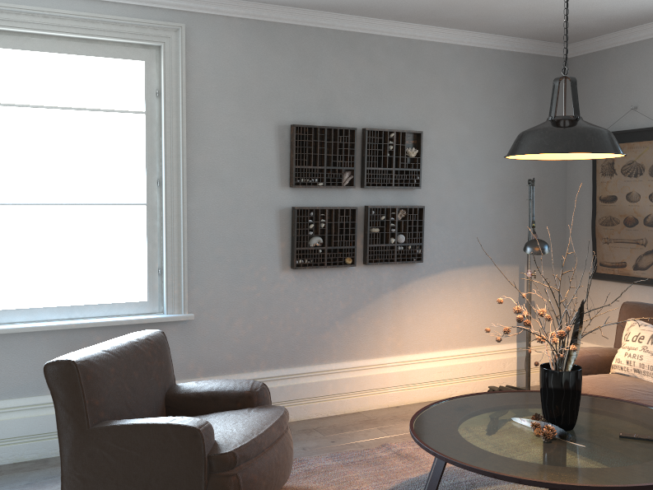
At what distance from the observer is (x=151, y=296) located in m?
4.57

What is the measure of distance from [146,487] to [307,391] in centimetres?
195

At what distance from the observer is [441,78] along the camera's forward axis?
211 inches

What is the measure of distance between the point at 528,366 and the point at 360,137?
1936 millimetres

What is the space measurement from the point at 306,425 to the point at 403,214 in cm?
160

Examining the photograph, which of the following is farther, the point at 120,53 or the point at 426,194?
the point at 426,194

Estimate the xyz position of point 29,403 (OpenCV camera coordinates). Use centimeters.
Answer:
(-169, 90, 424)

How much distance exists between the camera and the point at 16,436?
4.21m

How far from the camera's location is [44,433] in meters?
4.28

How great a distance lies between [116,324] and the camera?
14.4ft

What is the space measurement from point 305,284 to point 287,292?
0.46ft

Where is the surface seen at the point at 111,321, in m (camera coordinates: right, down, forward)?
(-1.27, 0.45, 4.37)

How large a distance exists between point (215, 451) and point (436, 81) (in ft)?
10.9

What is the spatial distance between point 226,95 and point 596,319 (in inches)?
131

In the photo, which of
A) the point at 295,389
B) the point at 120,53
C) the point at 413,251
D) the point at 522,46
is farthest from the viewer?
the point at 522,46

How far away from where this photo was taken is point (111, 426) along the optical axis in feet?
10.4

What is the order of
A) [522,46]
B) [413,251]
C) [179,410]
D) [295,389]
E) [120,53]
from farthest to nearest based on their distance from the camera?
[522,46] → [413,251] → [295,389] → [120,53] → [179,410]

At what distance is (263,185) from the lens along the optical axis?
4.80 metres

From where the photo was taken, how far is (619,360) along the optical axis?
4377 mm

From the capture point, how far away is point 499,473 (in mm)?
2627

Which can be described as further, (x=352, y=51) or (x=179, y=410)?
(x=352, y=51)

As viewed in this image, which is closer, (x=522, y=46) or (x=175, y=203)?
(x=175, y=203)

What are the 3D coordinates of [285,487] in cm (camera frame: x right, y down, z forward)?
(-21, 123, 373)
